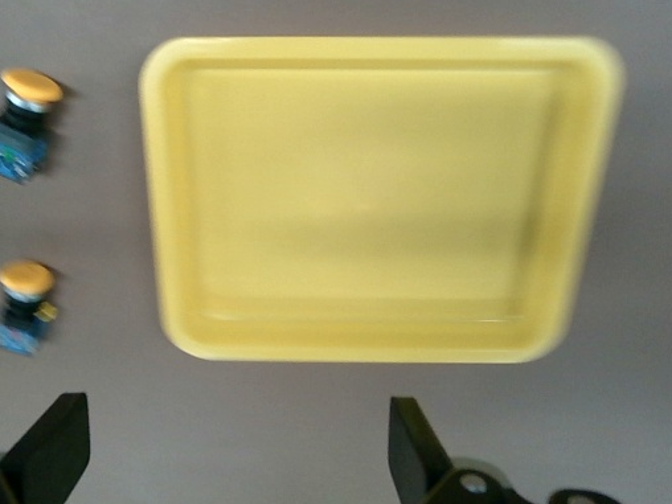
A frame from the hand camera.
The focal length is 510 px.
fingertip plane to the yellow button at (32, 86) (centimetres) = 21.4
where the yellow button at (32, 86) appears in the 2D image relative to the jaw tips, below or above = above
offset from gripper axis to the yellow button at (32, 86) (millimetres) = 161 to the left and 132 up
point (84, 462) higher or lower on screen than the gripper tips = lower
